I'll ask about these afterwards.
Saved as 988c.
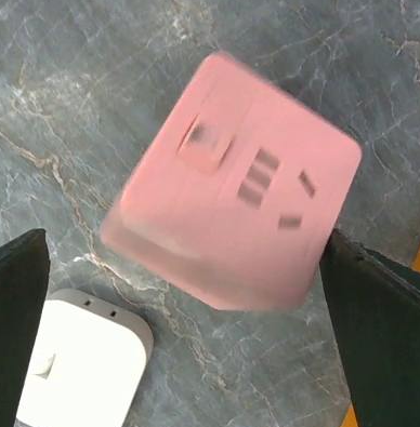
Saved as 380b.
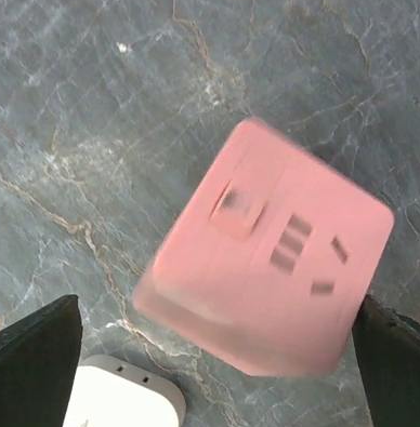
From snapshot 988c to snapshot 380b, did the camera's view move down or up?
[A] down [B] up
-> B
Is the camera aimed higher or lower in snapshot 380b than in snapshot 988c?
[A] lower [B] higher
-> B
